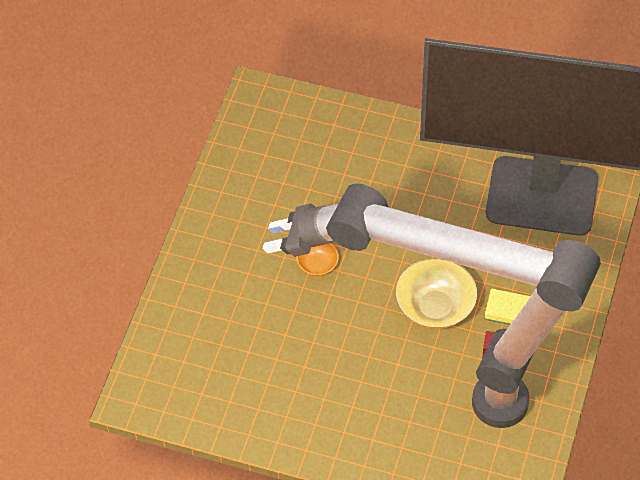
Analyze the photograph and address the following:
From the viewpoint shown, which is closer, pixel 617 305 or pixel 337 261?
pixel 337 261

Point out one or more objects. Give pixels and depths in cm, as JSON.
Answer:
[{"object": "sponge", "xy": [504, 306], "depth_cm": 395.2}]

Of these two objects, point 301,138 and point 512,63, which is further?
point 301,138

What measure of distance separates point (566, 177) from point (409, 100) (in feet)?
4.225

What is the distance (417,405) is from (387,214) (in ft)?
1.604

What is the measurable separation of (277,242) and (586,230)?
28.50 inches

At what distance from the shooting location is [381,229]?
11.628ft

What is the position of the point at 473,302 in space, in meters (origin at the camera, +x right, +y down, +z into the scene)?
(0.304, 0.124, 3.934)

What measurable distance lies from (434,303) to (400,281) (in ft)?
0.280

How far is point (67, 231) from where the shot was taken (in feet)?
16.922

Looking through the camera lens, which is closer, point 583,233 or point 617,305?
point 583,233

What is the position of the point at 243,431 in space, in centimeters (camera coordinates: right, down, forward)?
(-14.8, 37.0, 383.7)

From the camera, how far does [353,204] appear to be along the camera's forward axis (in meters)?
3.570

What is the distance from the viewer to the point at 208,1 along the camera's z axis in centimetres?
557.3

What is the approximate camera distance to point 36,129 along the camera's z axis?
5.339 m

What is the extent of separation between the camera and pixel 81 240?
5.142 meters

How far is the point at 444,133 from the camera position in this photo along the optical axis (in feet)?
13.108

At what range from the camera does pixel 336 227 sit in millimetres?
3574
